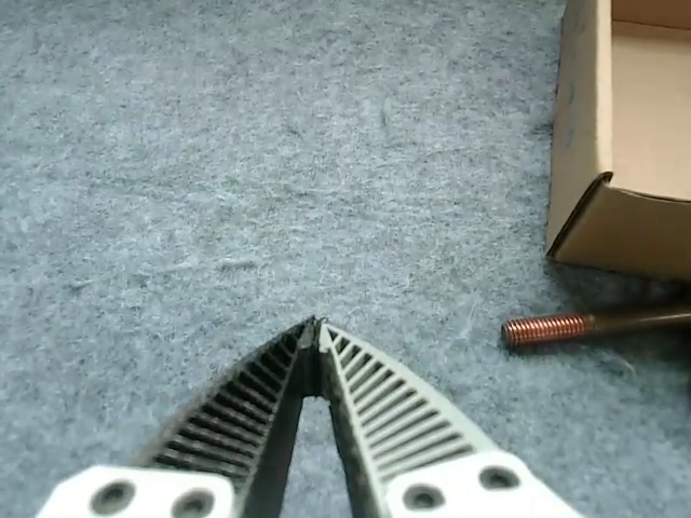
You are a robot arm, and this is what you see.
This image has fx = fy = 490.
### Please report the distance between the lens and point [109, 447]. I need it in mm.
Somewhere near 169 mm.

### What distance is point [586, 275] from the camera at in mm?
Looks like 188 mm.

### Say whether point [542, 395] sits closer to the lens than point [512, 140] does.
yep

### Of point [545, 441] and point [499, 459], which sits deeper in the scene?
I think point [545, 441].

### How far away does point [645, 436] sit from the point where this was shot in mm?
It's about 161 mm away.

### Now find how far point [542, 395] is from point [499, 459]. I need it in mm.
It comes to 104 mm.

